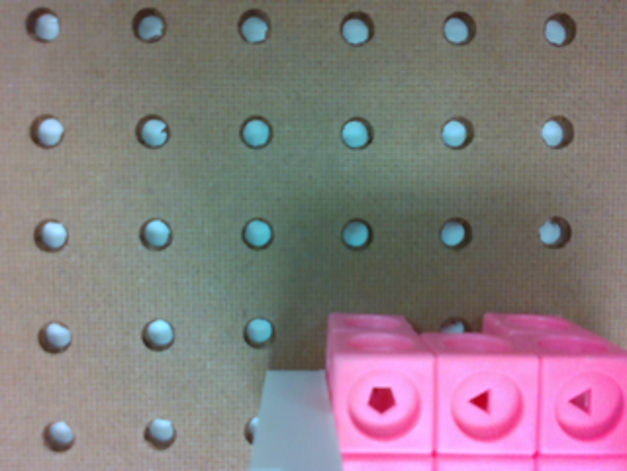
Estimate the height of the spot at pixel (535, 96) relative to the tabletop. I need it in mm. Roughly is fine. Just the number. 0
